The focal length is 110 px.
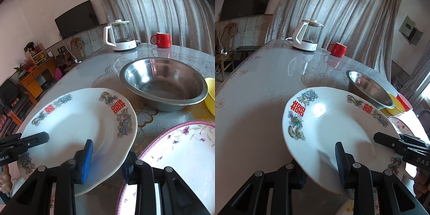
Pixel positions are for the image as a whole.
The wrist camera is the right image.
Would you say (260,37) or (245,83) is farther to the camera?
(260,37)

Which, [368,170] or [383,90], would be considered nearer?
[368,170]

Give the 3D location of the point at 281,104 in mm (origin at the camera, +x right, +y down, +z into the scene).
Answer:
(-76, -6, 187)

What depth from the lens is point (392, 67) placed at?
2.14 metres

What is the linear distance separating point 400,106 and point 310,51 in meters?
0.49

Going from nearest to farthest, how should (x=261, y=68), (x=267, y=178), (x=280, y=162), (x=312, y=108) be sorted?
(x=267, y=178), (x=280, y=162), (x=312, y=108), (x=261, y=68)

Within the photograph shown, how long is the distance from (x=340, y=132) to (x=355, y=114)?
0.06m

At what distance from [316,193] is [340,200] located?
3.6 centimetres

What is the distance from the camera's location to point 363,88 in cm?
32.9

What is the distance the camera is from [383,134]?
15.1 cm

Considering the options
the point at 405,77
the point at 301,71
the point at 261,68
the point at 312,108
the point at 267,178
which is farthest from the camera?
the point at 405,77

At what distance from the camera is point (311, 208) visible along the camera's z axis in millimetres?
83

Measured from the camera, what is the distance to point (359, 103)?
206 mm

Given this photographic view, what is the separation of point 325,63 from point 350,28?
5.047 feet

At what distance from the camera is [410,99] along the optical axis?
71.33 inches

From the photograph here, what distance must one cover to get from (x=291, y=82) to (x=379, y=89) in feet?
0.96

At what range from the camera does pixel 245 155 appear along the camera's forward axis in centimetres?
10.2

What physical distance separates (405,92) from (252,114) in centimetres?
274.6

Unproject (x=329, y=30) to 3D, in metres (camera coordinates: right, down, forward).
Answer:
(0.110, -1.258, 1.404)

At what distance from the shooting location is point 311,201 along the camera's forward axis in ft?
0.30

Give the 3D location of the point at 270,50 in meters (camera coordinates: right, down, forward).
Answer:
(-0.224, -0.255, 0.377)

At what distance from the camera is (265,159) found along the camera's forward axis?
0.11 metres

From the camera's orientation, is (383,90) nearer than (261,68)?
No
